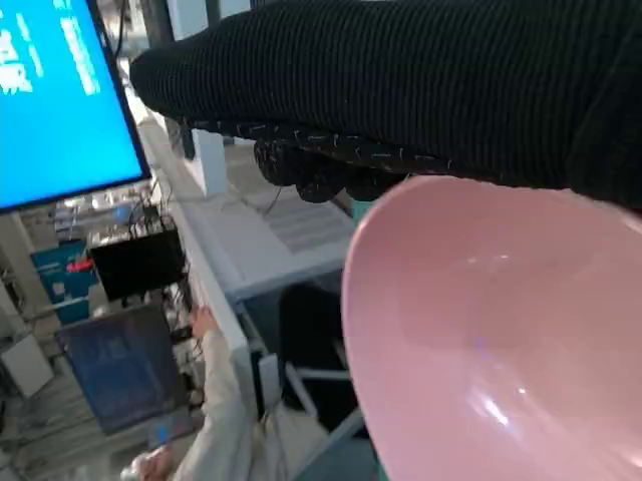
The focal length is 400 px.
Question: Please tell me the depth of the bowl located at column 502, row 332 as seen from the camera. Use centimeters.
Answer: The depth is 18.0cm.

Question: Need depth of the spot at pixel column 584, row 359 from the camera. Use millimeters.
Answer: The camera is 153mm from the spot at pixel column 584, row 359.

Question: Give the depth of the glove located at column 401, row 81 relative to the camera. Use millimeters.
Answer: 60mm, roughly.

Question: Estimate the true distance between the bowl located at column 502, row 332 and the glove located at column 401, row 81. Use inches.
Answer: Estimated: 6.0in.

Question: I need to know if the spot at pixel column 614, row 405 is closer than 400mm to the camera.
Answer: yes

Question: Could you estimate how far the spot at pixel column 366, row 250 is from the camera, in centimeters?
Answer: Close to 17.3cm.

